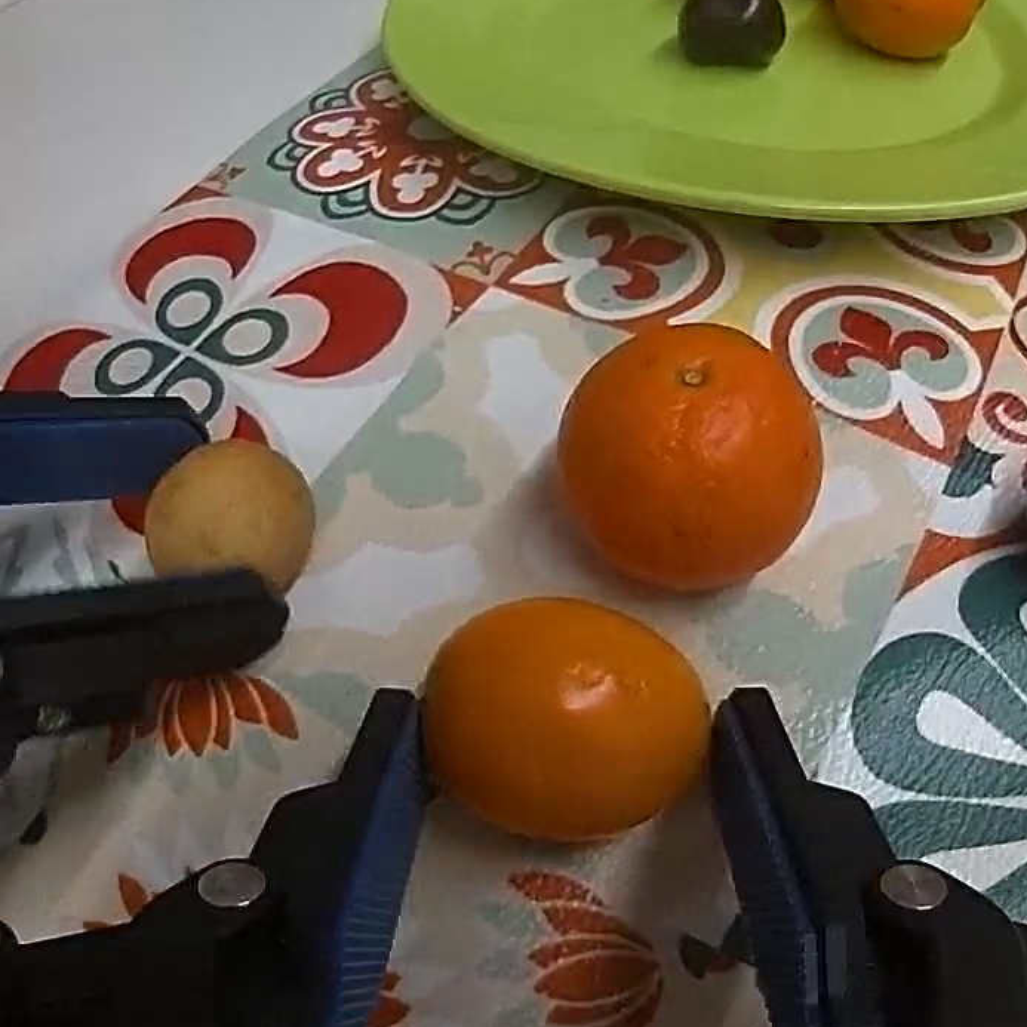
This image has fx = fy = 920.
### how wide would u say the smooth small orange is
(in cm) Roughly is fine. Leave out the unit.
4

### Straight-line distance, the plate at (557, 98) to the smooth small orange at (565, 719)? (in cm) Roughly is fine. Leave out the unit.
16

